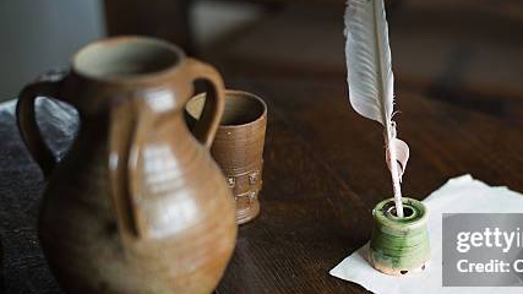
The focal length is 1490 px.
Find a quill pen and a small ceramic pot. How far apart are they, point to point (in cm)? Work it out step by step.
Quill pen: at (374, 65), depth ≈ 130.1 cm
Small ceramic pot: at (239, 146), depth ≈ 135.1 cm
Gap across the image ≈ 14.1 cm
Depth gap = 135.1 - 130.1 = 5.0 cm
Total distance = √(gap across the image² + depth gap²) = √(14.1² + 5.0²) = 15.0 cm
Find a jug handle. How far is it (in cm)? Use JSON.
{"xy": [126, 163], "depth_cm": 110.2}
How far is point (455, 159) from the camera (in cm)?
153.0
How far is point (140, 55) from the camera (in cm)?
116.1
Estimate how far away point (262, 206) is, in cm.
142.0
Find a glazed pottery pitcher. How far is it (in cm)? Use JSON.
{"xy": [134, 179], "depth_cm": 109.9}
